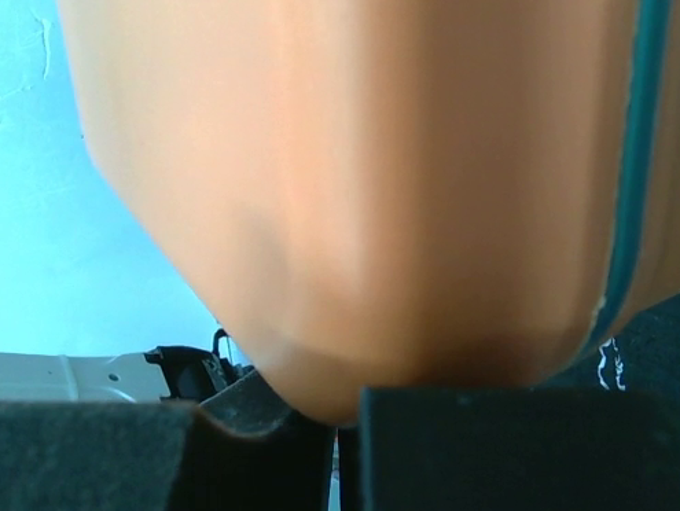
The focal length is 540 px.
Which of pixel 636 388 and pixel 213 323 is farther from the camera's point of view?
pixel 213 323

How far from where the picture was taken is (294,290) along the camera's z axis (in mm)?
68

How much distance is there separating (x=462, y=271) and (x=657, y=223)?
34 millimetres

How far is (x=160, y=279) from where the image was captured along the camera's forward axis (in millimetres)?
704

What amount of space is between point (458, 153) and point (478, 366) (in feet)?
0.092

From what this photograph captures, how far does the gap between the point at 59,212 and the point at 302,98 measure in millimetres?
652

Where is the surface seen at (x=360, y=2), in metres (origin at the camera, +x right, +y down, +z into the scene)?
(0.002, -0.026, 0.056)

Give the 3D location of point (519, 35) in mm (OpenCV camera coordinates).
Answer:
(21, -25, 60)

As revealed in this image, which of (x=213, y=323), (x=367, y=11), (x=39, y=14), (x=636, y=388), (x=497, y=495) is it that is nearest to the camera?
(x=497, y=495)

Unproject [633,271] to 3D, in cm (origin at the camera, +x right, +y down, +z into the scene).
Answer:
(4.3, 0.2, 7.5)

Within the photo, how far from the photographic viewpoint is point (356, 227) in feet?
0.205

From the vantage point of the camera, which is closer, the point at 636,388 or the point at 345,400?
the point at 345,400

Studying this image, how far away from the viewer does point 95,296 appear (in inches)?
26.52

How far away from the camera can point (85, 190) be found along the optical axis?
0.636 meters

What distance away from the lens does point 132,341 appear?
2.328 feet

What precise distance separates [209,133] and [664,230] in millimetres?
68

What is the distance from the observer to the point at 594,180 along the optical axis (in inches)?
2.70

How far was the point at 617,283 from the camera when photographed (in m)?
0.074

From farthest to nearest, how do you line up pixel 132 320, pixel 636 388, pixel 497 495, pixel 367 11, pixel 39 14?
1. pixel 132 320
2. pixel 39 14
3. pixel 636 388
4. pixel 367 11
5. pixel 497 495

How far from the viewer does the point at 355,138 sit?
6.0cm

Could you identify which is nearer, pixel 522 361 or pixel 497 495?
pixel 497 495
